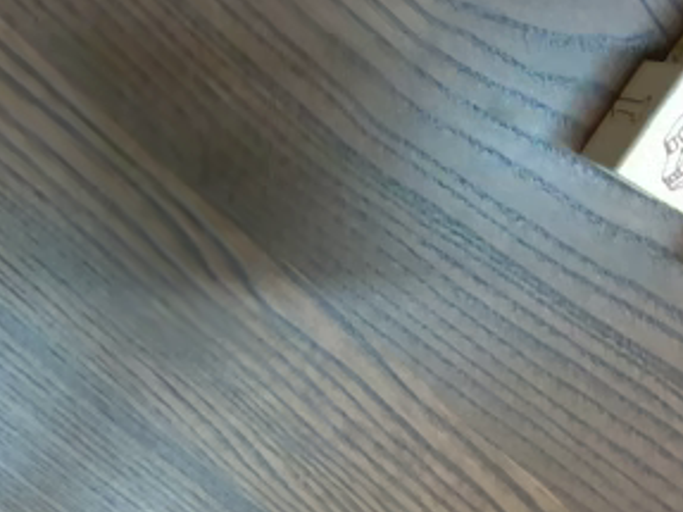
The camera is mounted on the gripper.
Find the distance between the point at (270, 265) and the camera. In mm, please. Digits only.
242
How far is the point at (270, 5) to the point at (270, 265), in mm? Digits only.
76
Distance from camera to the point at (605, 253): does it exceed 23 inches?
No.
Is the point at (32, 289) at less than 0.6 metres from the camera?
Yes.
